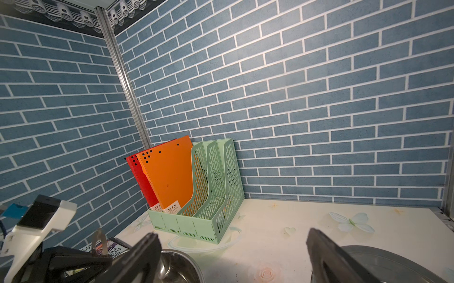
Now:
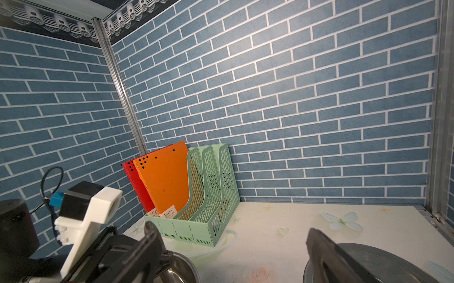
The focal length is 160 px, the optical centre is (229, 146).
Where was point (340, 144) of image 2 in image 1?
[351, 142]
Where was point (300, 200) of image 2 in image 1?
[307, 199]
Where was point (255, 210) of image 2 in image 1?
[260, 208]
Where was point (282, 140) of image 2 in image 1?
[290, 136]
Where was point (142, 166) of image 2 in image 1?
[146, 160]
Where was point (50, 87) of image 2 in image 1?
[53, 78]
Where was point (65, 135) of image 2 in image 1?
[69, 127]
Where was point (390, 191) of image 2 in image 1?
[404, 192]
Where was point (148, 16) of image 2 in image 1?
[152, 5]
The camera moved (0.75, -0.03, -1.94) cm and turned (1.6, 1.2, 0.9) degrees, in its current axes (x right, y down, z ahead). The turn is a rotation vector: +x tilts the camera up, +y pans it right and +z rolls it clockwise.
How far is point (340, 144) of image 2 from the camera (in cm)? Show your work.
Same point in image 1: (351, 142)
Lens distortion: small
Corrected for the turn = (351, 142) rotated by (-1.6, -1.2, -0.9) degrees = (346, 145)
Shift in x = 346 − 340 = 6 px, too small to triangulate
Depth ≈ 54.8 cm
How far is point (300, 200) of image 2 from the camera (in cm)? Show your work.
Same point in image 1: (307, 199)
Lens distortion: small
Corrected for the turn = (307, 199) rotated by (-1.6, -1.2, -0.9) degrees = (304, 202)
Shift in x = 304 − 300 = 4 px, too small to triangulate
Depth ≈ 66.4 cm
